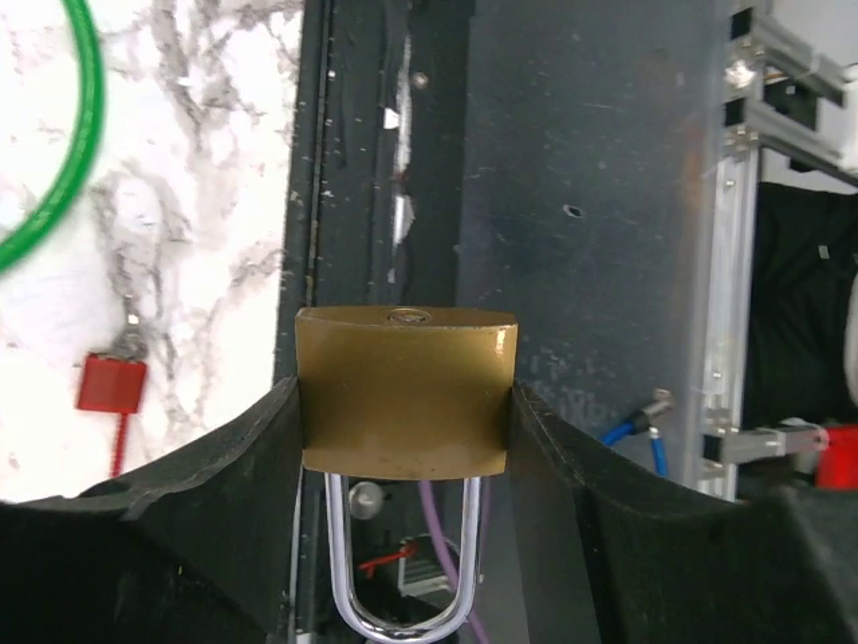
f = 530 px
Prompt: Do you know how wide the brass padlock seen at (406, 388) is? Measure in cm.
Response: Roughly 5.3 cm.

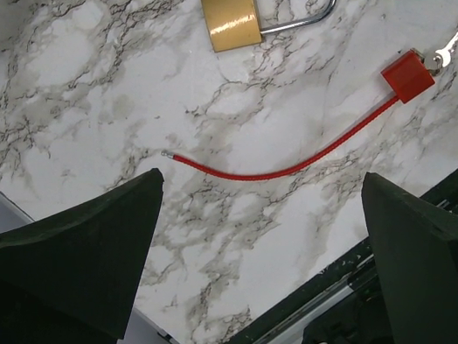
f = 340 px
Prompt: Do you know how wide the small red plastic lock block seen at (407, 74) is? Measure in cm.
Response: Roughly 3.0 cm.

